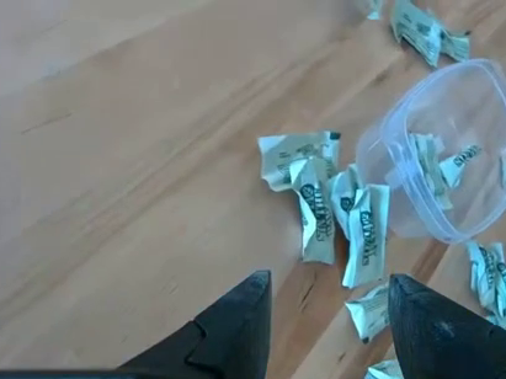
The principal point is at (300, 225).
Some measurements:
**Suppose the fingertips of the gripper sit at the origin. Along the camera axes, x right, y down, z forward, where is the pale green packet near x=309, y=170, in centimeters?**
-0.5, -4.9, 11.0

